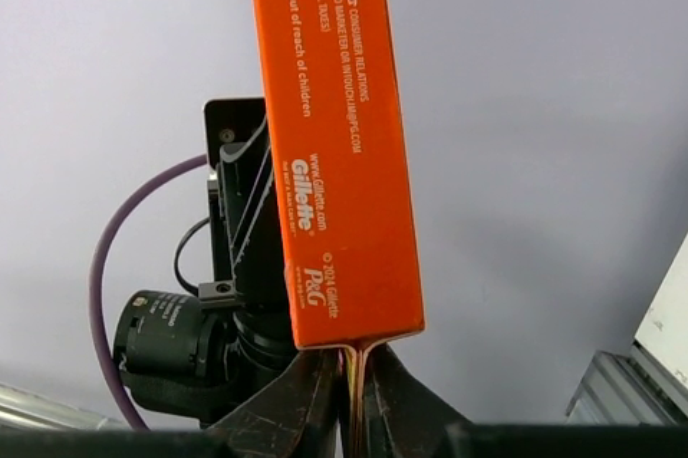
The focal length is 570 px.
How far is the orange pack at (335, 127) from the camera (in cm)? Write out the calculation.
True size ≈ 2.2 cm
Opposite edges: (270, 135), (402, 119)
Size in pixels = √((402 − 270)² + (135 − 119)²) = 133 px
Distance = focal length × true size / size in pixels = 570 × 2.2 / 133 = 9.4 cm
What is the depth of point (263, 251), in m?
0.235
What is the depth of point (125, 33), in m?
0.573
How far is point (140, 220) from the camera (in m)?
0.633
